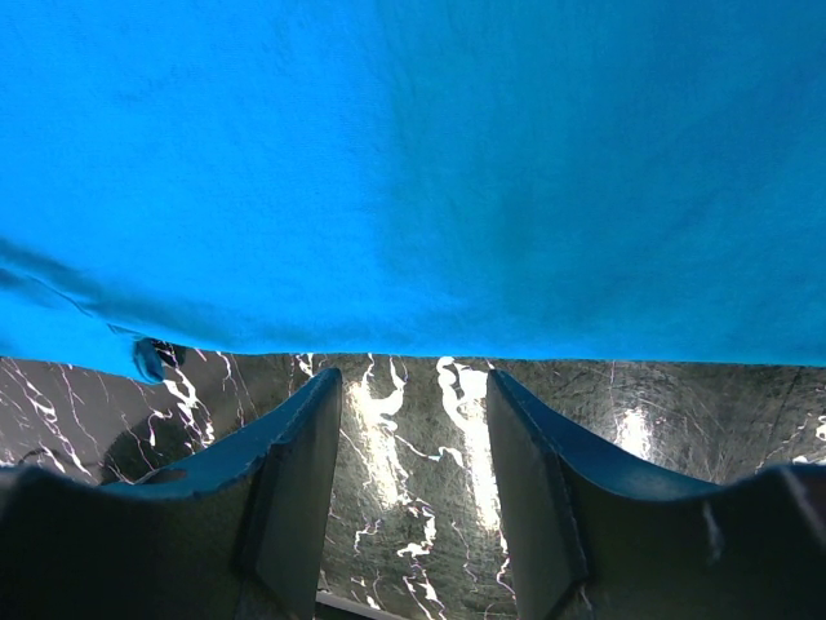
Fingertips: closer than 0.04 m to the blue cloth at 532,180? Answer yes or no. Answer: no
